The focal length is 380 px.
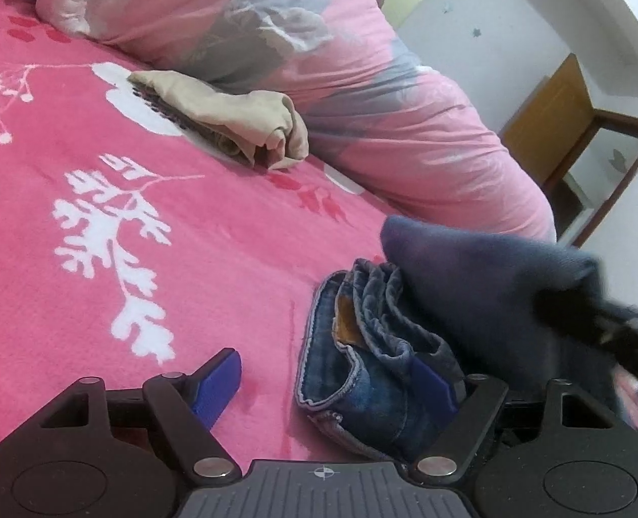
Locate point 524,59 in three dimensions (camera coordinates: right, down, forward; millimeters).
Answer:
(1461, -1441, 2139)

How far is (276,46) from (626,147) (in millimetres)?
2873

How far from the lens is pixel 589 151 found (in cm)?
248.0

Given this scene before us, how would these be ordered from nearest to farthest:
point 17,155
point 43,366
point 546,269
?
point 43,366
point 546,269
point 17,155

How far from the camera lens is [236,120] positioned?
0.362 m

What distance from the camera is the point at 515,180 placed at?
729 millimetres

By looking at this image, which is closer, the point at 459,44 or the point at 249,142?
the point at 249,142

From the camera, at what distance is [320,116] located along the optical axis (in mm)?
599

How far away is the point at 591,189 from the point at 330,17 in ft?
10.413

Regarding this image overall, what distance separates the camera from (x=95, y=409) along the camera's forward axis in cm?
7.2

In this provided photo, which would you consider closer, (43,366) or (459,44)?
(43,366)

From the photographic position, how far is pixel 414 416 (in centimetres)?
14.2

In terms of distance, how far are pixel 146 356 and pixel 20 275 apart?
5.9cm

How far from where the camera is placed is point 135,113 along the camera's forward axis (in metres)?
0.325

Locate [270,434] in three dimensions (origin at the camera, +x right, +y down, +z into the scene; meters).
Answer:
(-0.019, 0.069, 0.136)

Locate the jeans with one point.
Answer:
(374, 341)

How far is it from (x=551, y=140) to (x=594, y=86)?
0.708 m

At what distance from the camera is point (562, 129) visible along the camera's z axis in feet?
7.239
